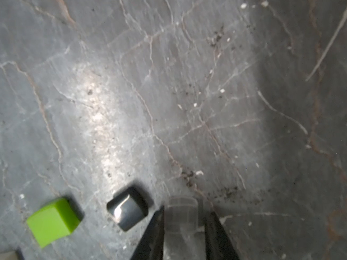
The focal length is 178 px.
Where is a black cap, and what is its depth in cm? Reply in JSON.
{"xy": [128, 210], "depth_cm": 9.1}
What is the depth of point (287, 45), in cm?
8.4
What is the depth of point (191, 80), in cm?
8.6
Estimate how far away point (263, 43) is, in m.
0.083
